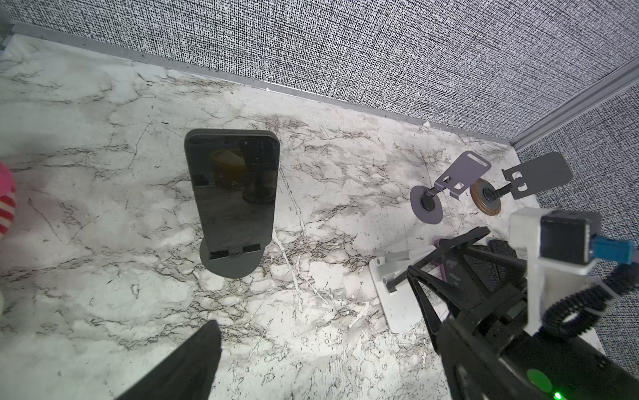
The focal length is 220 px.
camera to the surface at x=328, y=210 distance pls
Close to 39.2 cm.
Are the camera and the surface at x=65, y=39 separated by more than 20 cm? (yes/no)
yes
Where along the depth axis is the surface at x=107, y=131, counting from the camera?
31.5 cm from the camera.
